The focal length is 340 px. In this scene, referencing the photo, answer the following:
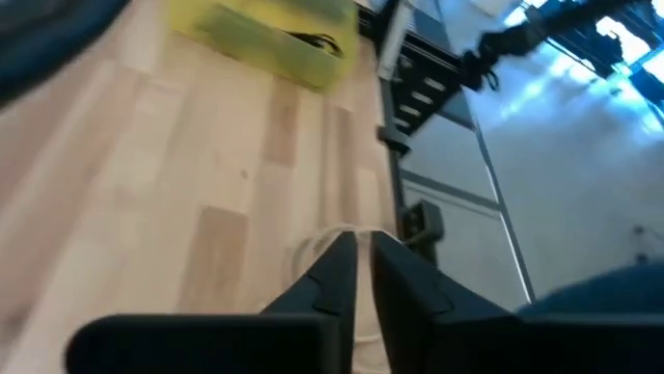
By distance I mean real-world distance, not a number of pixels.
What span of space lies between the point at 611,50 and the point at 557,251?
135.58 inches

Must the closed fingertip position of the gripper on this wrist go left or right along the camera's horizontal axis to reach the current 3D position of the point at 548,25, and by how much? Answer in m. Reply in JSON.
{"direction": "right", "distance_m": 0.372}

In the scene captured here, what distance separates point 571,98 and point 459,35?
1.813 metres

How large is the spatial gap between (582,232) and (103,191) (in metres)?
3.146

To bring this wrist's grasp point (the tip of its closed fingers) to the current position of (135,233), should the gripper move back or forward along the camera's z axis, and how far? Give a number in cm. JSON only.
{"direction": "forward", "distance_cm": 17.4}

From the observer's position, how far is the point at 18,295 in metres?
0.229

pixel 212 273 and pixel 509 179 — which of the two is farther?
pixel 509 179

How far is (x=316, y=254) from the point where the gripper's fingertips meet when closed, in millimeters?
249

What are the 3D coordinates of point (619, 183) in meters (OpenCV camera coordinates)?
(2.945, -0.074, 3.426)

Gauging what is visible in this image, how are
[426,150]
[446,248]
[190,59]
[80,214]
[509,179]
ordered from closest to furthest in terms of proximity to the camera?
[80,214], [190,59], [446,248], [426,150], [509,179]

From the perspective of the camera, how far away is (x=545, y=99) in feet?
12.330

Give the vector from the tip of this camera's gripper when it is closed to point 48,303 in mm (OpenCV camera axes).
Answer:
(-212, 61, 125)

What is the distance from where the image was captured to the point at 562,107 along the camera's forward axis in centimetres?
386.7

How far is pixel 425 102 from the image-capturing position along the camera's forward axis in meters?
0.771

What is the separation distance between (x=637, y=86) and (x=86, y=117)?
5653 mm

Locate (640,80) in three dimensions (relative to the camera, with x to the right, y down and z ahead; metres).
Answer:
(3.764, -1.350, 4.088)

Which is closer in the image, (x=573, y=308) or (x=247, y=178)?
(x=247, y=178)

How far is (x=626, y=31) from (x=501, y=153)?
3.083 metres

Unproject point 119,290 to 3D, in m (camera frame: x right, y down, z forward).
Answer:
(-0.166, 0.077, 0.258)

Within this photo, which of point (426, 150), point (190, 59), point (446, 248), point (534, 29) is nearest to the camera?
point (190, 59)

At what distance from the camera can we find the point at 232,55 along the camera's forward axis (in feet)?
1.477

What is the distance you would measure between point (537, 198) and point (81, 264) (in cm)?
287.0

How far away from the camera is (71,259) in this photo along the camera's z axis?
25.3cm

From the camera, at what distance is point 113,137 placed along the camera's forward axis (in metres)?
0.318

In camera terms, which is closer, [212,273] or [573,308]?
[212,273]

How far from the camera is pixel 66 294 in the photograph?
9.49 inches

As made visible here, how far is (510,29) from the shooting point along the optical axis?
64.0 cm
